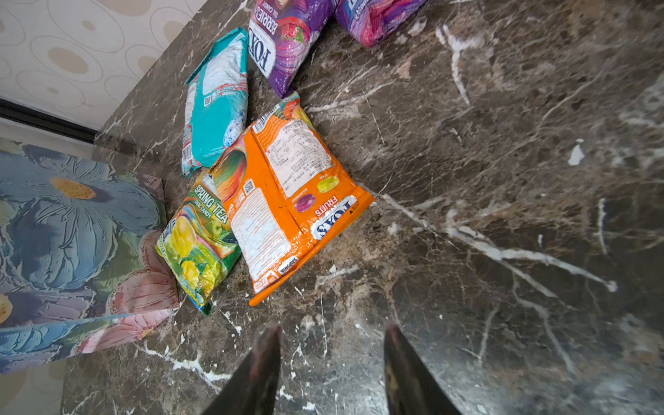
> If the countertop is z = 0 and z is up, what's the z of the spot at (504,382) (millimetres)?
0
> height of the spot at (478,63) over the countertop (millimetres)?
0
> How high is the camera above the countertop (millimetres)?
179
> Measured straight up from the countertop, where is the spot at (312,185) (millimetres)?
32
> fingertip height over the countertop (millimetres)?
91
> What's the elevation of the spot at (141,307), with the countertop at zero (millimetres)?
43
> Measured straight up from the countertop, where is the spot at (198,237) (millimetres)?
36
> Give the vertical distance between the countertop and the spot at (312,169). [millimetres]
32
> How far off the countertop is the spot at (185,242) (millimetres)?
39
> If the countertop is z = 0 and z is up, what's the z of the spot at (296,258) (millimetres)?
26
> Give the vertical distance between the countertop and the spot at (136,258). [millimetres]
50
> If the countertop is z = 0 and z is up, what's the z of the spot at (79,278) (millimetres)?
98
